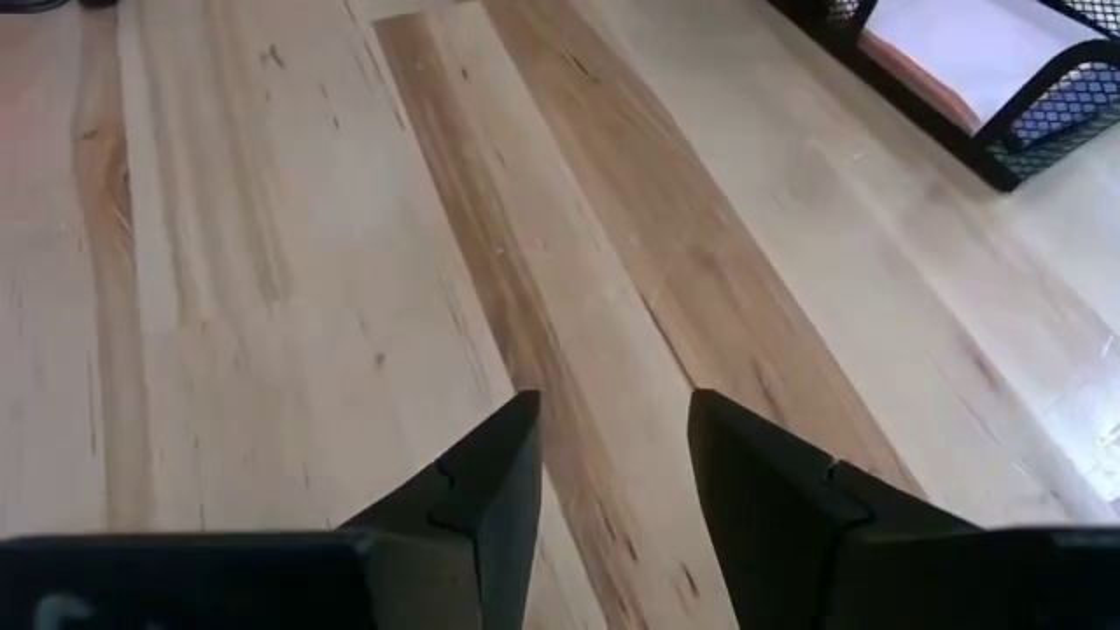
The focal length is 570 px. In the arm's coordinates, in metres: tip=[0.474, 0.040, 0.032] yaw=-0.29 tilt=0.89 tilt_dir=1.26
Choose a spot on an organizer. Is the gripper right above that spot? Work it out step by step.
Organizer: pixel (1063, 107)
Where the gripper would land: (610, 466)
Gap right in the picture ≈ 0.169 m
Gap up in the picture ≈ 0.133 m
Picture right, in the arm's axes = (cos(yaw), sin(yaw)) = (cos(-0.29), sin(-0.29)) = (0.958, -0.286)
Picture up, in the arm's axes = (-sin(yaw), cos(yaw)) = (0.286, 0.958)
Move = gap right × picture right + gap up × picture up = 0.169 × (0.958, -0.286) + 0.133 × (0.286, 0.958) = (0.200, 0.079) m
Target = tip + move = (0.474, 0.040) + (0.200, 0.079) = (0.674, 0.119) m
Length of the move = √(0.200² + 0.079²) = 0.215 m
Lined up (within 0.02 m)? 0.215 ≥ 0.02, so no
